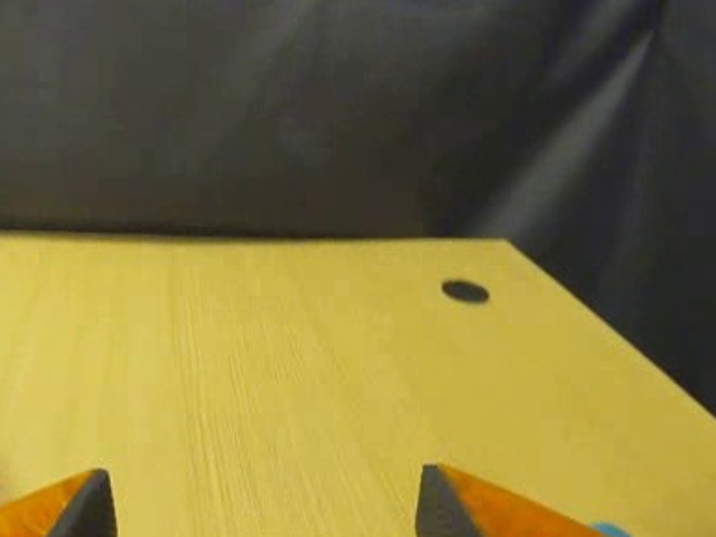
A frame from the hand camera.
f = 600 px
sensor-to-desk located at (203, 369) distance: 42.1 centimetres
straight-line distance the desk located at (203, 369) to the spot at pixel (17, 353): 14.5 centimetres
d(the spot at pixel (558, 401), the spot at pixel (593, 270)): 45.1 centimetres
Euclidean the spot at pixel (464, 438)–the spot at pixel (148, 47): 48.3 centimetres
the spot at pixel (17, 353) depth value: 38.7 centimetres
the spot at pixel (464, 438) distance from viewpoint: 39.6 centimetres
